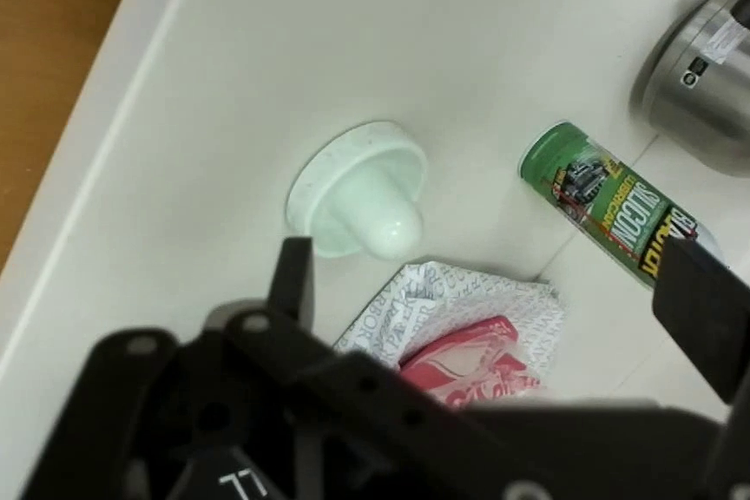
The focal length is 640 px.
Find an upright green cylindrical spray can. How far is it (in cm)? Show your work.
Position in the image: (608, 200)
Edge pixels: (593, 239), (643, 178)
Size in pixels = √((643 - 593)² + (239 - 178)²) = 79 px
Actual size ≈ 6.4 cm
Distance from the camera = focal length × actual size / size in pixels = 640 × 6.4 / 79 = 51.8 cm
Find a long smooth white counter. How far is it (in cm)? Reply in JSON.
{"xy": [324, 31], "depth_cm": 32.8}
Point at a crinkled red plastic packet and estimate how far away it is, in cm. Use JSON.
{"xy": [471, 362], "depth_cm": 67.2}
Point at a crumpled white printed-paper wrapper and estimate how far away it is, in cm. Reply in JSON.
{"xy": [441, 292], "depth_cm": 57.4}
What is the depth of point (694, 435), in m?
0.090
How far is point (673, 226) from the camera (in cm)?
49.3
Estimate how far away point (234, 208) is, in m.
0.378
